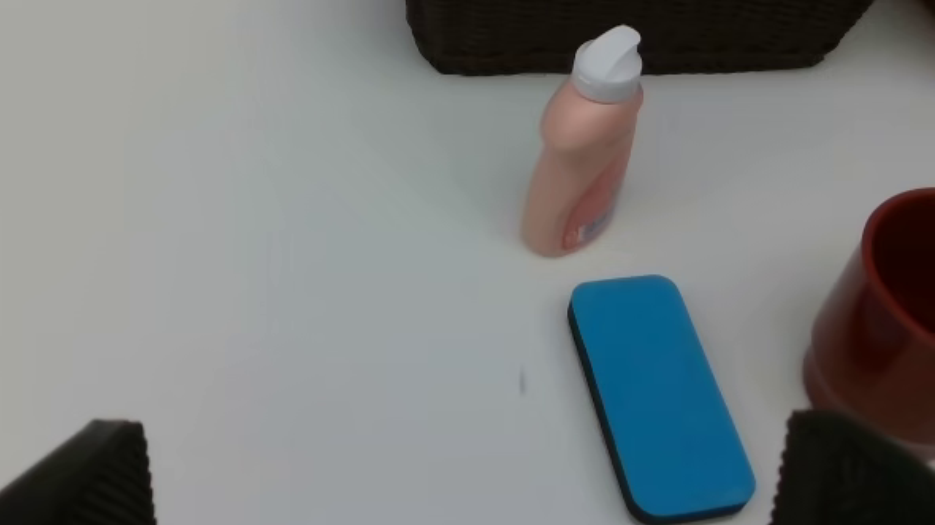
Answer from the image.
The lateral shift required before the jaws line up with the eraser at (x=658, y=398) is 9 centimetres to the right.
The TCP must translate sideways to align with the cup at (x=880, y=319), by 16 centimetres to the right.
The approach-axis offset between the TCP and the cup at (x=880, y=319) is 22 centimetres.
